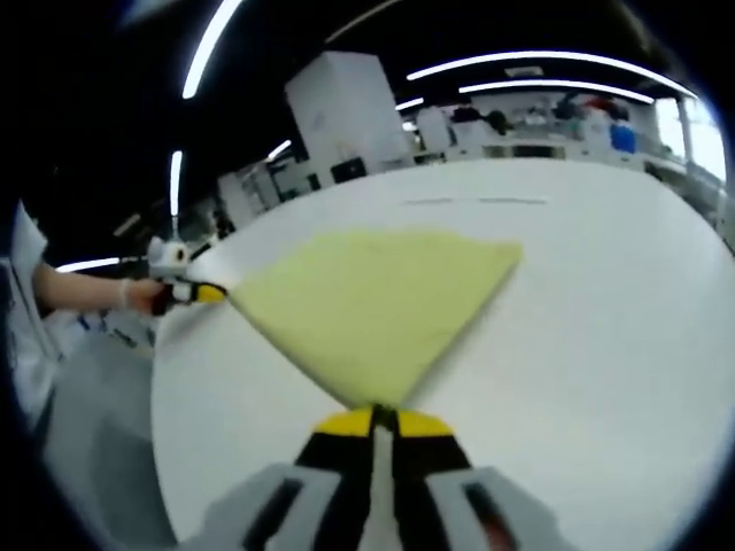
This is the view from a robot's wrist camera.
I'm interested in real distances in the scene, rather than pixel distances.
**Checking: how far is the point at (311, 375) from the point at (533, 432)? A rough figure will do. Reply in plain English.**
The 3D distance between the point at (311, 375) and the point at (533, 432) comes to 14 cm.

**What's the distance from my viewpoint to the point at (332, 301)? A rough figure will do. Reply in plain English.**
The estimated depth of the point at (332, 301) from the camera is 22 cm.

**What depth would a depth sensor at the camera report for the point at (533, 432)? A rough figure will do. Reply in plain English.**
The point at (533, 432) is at a depth of 9 cm.

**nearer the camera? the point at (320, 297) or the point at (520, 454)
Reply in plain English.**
Weighing the point at (320, 297) against the point at (520, 454) for camera distance, the nearer is the point at (520, 454).

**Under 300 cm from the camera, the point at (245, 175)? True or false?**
false

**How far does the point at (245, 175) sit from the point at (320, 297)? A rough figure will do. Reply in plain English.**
The segment joining the point at (320, 297) and the point at (245, 175) has a length of 654 cm.

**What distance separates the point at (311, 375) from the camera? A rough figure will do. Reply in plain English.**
The distance between the camera and the point at (311, 375) comes out to 16 cm.

